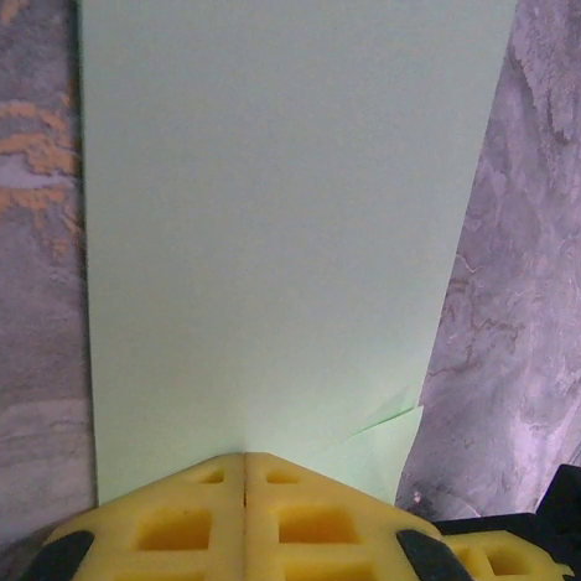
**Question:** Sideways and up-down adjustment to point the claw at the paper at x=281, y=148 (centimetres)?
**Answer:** 0.6 cm to the right and 6.0 cm up in the end effector's frame.

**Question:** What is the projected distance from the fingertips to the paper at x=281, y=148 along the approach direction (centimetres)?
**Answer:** Looks like 1.2 cm.

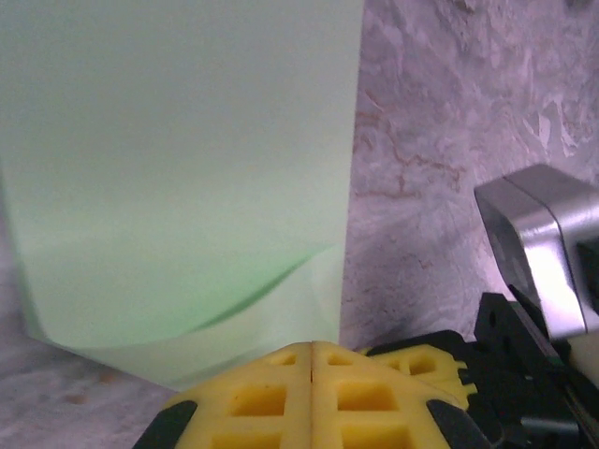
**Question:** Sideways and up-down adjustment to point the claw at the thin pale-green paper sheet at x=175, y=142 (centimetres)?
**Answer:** 3.4 cm to the left and 5.1 cm up in the end effector's frame.

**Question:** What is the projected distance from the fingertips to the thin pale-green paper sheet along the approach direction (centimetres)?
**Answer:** Looks like 2.3 cm.

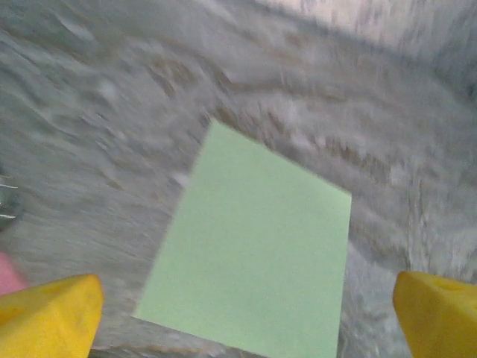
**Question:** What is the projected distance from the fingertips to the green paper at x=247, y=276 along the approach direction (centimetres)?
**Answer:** Looks like 13.4 cm.

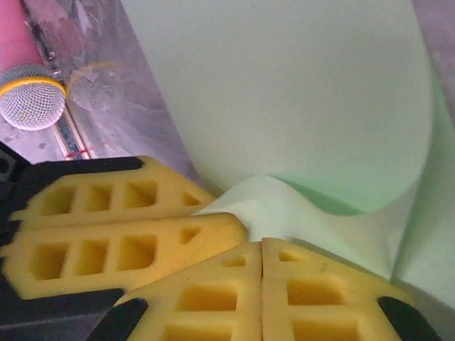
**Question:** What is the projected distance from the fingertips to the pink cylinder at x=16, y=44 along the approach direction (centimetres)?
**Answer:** Looks like 24.5 cm.

